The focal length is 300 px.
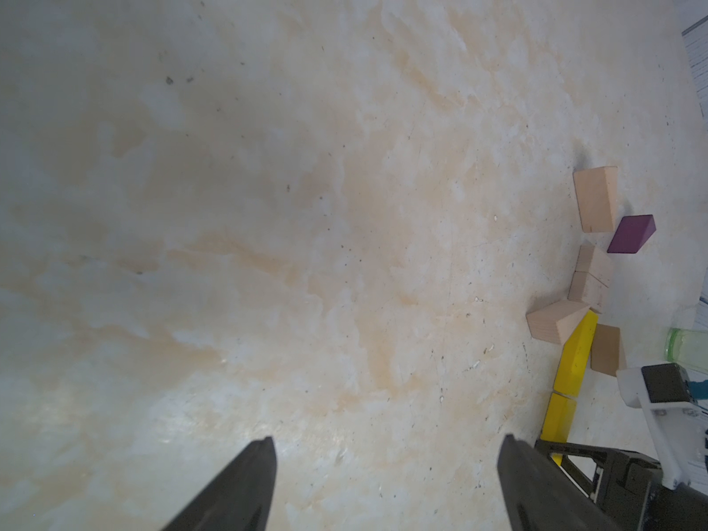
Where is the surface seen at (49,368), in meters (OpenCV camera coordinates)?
(-0.115, 0.037, 0.121)

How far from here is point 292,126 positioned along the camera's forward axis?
0.515 feet

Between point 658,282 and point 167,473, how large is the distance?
2.118 feet

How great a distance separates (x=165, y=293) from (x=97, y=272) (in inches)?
0.93

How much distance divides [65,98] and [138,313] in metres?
0.078

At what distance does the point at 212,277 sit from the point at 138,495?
0.311ft

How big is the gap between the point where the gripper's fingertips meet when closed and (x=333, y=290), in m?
0.092

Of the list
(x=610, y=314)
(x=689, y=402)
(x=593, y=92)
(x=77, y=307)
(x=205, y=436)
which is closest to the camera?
(x=77, y=307)

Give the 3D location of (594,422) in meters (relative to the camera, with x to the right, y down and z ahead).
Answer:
(0.318, 0.194, 0.361)

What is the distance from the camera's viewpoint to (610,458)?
224 millimetres

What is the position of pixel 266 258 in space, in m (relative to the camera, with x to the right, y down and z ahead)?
(-0.043, -0.003, 0.155)

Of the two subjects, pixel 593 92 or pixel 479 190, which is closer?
pixel 479 190

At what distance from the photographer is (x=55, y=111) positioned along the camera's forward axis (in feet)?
0.386

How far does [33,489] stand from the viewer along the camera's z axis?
12.0 cm

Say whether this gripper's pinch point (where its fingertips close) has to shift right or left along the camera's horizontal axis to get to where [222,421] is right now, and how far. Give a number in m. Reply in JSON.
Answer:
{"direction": "left", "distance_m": 0.072}

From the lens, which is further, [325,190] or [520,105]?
[520,105]

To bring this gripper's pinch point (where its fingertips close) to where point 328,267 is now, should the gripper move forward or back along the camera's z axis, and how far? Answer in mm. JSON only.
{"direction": "forward", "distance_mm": 78}

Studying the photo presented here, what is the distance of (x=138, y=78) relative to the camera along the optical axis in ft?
0.420

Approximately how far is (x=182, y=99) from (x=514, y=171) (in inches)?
9.24

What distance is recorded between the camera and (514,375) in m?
0.266

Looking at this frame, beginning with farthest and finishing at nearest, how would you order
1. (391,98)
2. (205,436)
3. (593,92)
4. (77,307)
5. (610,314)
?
(610,314)
(593,92)
(391,98)
(205,436)
(77,307)

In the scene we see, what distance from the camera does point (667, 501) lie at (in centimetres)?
19.8

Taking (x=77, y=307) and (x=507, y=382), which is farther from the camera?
(x=507, y=382)

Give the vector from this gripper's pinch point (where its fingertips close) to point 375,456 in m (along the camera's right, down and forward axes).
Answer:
(0.008, 0.067, 0.103)

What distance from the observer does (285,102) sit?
0.507 ft

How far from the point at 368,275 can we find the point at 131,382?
12.3cm

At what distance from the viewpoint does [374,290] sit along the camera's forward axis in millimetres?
187
